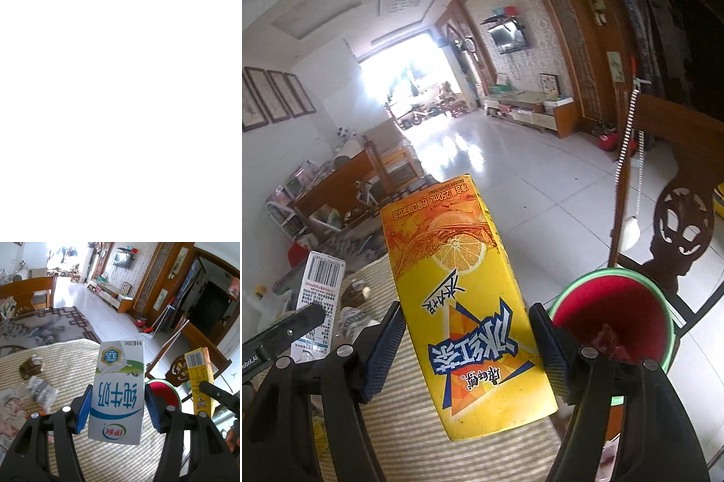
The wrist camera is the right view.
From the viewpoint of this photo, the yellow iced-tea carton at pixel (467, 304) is 9.7 cm away.
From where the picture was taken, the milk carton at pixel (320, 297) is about 16.7 cm away.
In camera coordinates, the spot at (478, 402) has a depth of 8.0 cm.
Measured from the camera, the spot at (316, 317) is 14.6 cm away.
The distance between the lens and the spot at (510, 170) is 208.9 cm.
